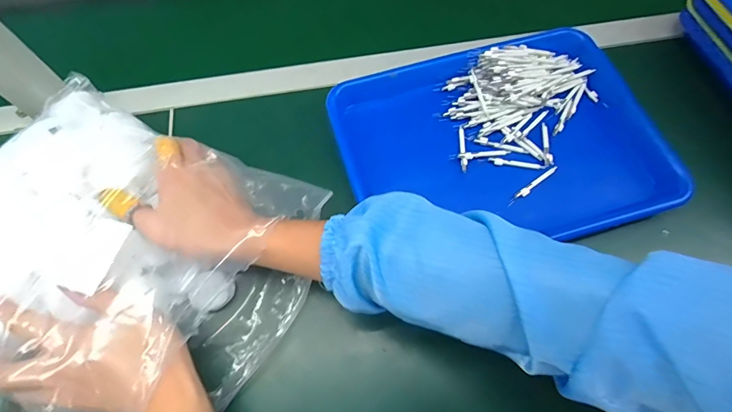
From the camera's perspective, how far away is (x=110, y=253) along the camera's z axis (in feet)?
1.03

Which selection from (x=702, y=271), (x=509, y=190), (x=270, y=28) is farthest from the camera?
(x=270, y=28)

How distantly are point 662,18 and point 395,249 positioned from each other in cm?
53.6

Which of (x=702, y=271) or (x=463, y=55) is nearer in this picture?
(x=702, y=271)

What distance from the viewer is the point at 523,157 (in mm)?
420

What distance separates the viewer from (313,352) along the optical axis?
1.202 feet

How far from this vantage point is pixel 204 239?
32.0cm

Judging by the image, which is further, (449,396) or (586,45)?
(586,45)

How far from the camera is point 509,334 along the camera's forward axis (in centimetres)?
25.6

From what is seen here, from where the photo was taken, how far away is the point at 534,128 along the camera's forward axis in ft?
1.41

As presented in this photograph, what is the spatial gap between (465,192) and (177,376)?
304 mm

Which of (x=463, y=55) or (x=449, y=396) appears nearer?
(x=449, y=396)

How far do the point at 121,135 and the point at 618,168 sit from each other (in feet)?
1.68

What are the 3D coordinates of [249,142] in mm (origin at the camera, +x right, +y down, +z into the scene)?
(-130, -71, 432)

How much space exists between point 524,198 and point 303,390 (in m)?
0.29

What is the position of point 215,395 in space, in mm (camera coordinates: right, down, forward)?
(-127, 160, 326)

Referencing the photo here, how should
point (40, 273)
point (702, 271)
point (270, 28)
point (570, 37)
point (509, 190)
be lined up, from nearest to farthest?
point (702, 271) < point (40, 273) < point (509, 190) < point (570, 37) < point (270, 28)

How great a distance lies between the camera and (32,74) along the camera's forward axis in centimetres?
41.1

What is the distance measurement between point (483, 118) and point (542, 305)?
0.839ft

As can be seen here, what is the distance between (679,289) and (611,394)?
0.248 ft

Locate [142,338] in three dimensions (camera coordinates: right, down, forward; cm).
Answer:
(-17.3, 10.2, 30.0)

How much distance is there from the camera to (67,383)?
0.28m

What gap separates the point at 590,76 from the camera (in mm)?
443
